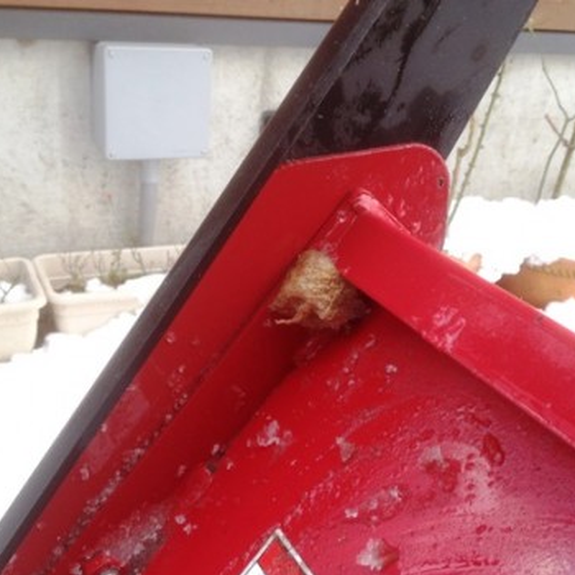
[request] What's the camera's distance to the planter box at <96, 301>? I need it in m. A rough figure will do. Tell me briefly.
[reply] About 2.9 metres.
